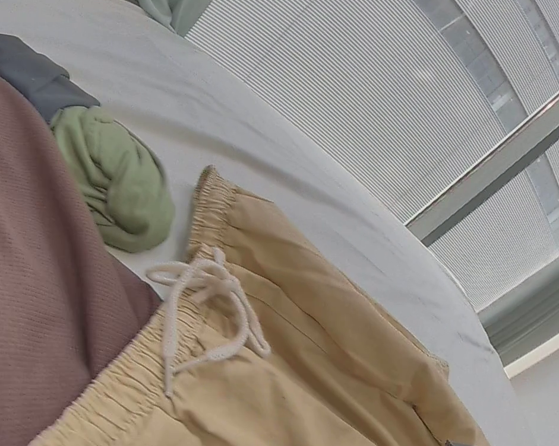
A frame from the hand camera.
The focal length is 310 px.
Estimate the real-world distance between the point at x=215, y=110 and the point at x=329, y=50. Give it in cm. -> approximately 73.7 centimeters
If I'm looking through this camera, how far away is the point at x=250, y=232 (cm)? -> approximately 24.4 centimeters
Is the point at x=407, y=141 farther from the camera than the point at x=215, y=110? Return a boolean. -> true
